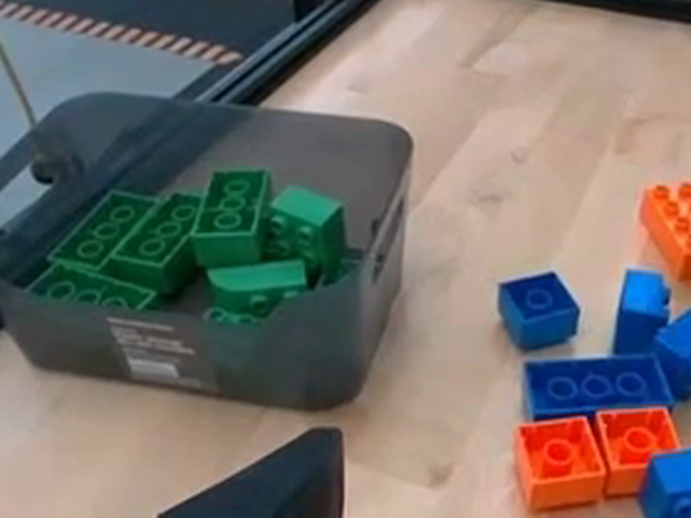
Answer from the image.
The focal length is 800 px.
Operator: Is the surface at column 687, row 355 or is the surface at column 489, row 144 the farther one from the camera? Return JSON.
Robot: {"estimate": "surface at column 489, row 144"}
Operator: For this image, is the surface at column 496, row 164 less than 30 centimeters away from the camera? Return JSON.
Robot: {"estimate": false}
Operator: How far is the surface at column 35, row 390 from where the picture was taken (cm)? Return JSON.
Robot: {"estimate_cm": 41.1}
Operator: Of the surface at column 409, row 28 and the surface at column 347, row 189, which is a longer way from the camera? Return JSON.
Robot: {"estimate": "surface at column 409, row 28"}
